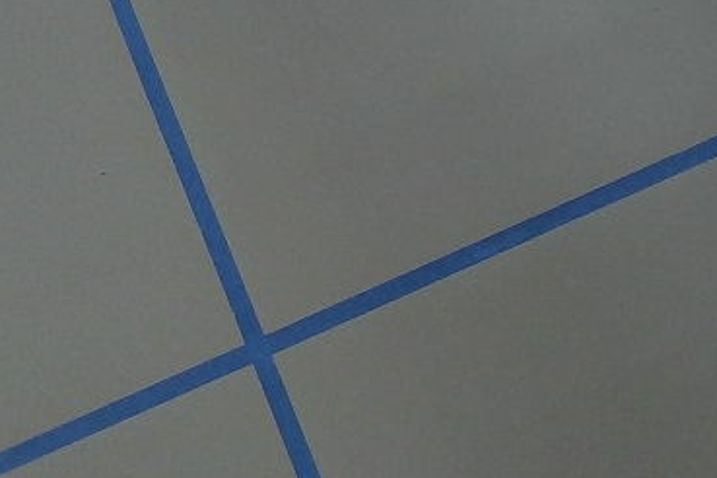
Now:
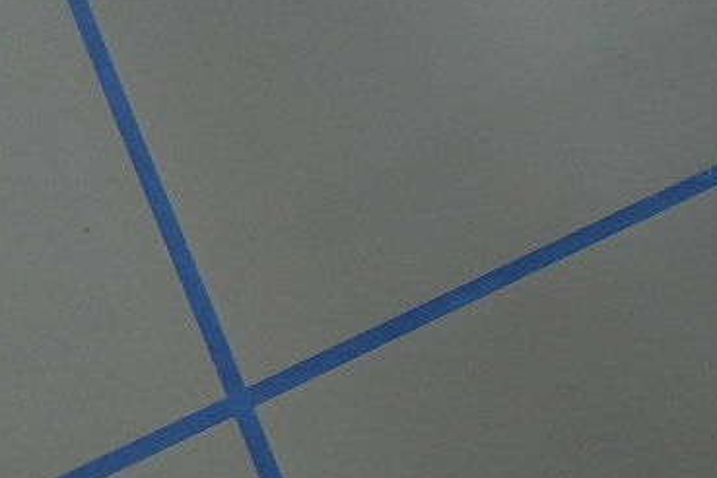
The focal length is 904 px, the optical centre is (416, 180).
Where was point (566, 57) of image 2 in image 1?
[596, 8]
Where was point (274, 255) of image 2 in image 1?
[295, 202]
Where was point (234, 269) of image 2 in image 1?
[253, 215]
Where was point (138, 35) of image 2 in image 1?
out of view
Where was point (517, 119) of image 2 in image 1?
[545, 71]
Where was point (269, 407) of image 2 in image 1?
[287, 355]
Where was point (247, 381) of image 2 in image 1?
[266, 329]
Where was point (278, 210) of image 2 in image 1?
[300, 157]
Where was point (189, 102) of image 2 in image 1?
[210, 45]
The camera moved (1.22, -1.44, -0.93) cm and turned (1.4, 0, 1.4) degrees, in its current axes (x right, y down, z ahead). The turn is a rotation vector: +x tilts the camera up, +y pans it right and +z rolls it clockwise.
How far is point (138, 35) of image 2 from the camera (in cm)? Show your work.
Same point in image 1: out of view, so can't triangulate
Depth ≈ 49.5 cm
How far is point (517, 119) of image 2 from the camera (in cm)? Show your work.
Same point in image 1: (545, 71)
Lens distortion: small
Corrected for the turn = (545, 71) rotated by (-1.4, 0, -1.4) degrees = (542, 90)
Disparity in y = 90 - 119 = -29 px
Pixels from centre = 90 - 180 = -90 px
Depth = (focal length * move down - pixels from centre * move ahead) / disparity = (904 * (-1.44) - (-90) * (-0.93)) / (-29) = (-1301.76 - 83.7) / (-29) = -1385.46 / (-29) = 47.8 cm
